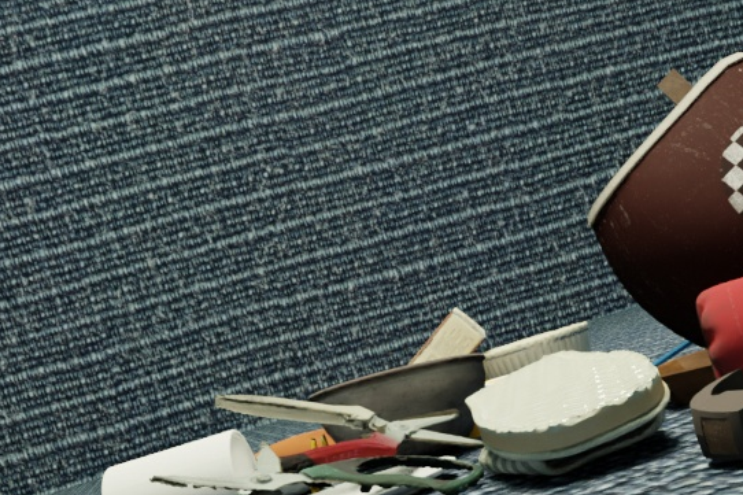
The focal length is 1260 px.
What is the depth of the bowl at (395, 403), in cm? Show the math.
Edge pixels: (305, 399), (483, 367)
True span across the line of sight ≈ 14.4 cm
Span in pixels = √((483 − 305)² + (399 − 367)²) = 181 px
Depth = focal length × true span / span in pixels = 1260 × 14.4 / 181 = 100.2 cm
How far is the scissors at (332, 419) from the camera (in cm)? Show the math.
Edge pixels: (215, 400), (453, 419)
True span across the line of sight ≈ 16.7 cm
Span in pixels = √((453 − 215)² + (419 − 400)²) = 239 px
Depth = focal length × true span / span in pixels = 1260 × 16.7 / 239 = 88.0 cm
